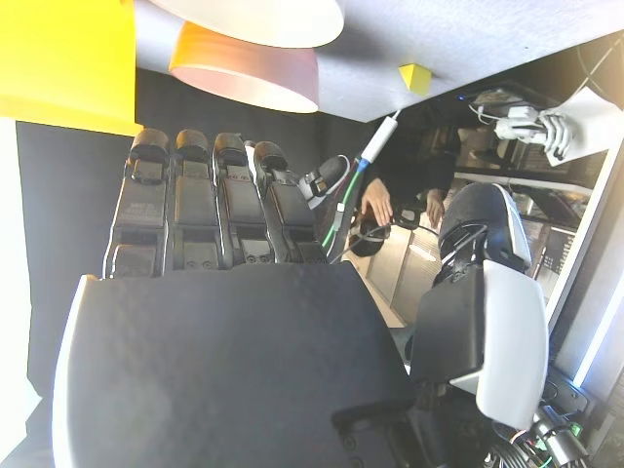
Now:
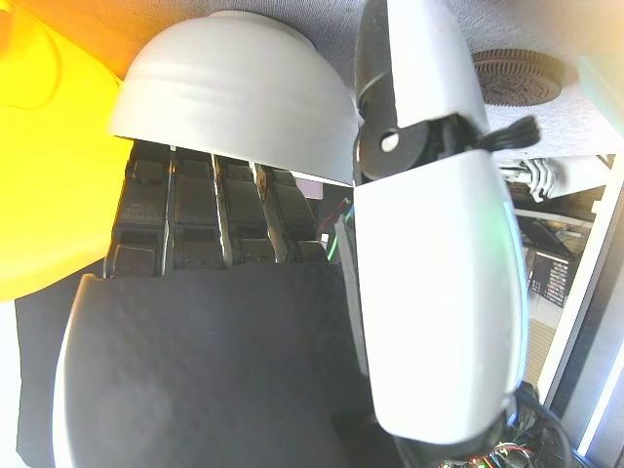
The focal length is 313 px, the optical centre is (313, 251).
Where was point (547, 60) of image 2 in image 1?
out of view
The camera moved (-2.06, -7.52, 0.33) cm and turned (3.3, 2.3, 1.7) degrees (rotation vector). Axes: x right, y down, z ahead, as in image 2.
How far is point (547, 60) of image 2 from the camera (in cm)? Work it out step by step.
In image 1: out of view, so can't triangulate
Depth by eye ≈ 11.1 cm
